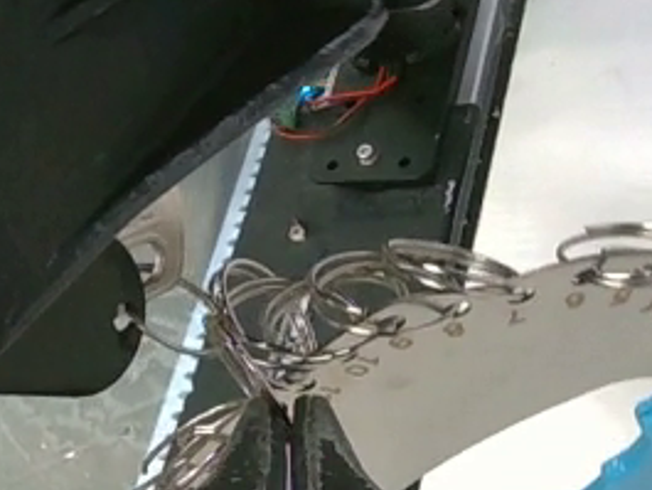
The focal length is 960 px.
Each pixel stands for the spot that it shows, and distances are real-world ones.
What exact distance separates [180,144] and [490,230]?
0.343m

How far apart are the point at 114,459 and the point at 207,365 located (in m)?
0.065

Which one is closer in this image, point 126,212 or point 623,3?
point 126,212

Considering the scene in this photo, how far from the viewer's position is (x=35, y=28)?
10.3 centimetres

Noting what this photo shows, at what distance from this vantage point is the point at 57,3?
0.106 m

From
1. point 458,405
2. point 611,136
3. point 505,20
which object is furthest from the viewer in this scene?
point 505,20

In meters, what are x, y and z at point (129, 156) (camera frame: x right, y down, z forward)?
(-0.024, -0.011, 0.117)

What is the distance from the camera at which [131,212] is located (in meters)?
0.116

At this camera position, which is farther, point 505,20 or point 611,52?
point 505,20

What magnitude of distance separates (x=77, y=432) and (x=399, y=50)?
0.846 ft

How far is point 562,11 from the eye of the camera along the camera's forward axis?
1.659 feet

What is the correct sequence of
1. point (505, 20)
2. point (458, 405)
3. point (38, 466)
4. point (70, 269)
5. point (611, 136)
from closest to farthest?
1. point (70, 269)
2. point (458, 405)
3. point (611, 136)
4. point (38, 466)
5. point (505, 20)

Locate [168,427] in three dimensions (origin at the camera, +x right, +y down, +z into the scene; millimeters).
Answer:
(-77, 89, 463)

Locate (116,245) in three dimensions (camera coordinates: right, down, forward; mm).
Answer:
(-27, 0, 125)

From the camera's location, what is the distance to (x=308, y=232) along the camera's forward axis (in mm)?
489

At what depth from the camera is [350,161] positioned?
49.5 cm

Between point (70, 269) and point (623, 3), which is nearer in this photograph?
point (70, 269)

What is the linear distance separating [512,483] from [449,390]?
0.693 ft

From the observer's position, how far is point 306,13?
139 millimetres

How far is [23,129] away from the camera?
0.102 metres

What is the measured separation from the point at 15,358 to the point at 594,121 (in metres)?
0.390

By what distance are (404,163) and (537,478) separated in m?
0.175

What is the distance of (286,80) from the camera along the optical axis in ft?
0.431
